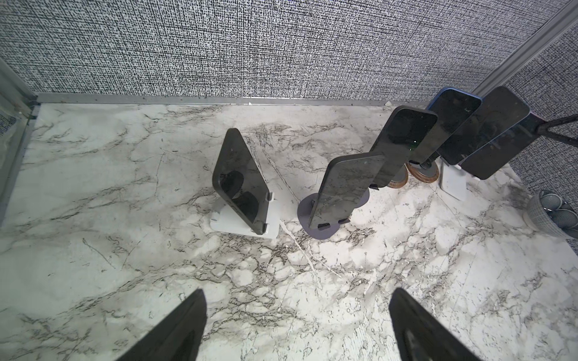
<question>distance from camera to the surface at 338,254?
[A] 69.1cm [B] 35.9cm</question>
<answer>B</answer>
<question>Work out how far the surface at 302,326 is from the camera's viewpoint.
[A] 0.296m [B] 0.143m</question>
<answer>A</answer>
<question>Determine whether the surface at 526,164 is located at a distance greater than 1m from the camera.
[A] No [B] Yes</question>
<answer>A</answer>
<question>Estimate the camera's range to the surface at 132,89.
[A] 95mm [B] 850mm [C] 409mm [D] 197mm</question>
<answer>C</answer>
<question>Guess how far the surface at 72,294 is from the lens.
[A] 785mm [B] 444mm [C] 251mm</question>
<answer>C</answer>
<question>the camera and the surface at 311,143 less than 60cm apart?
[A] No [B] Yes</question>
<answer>B</answer>
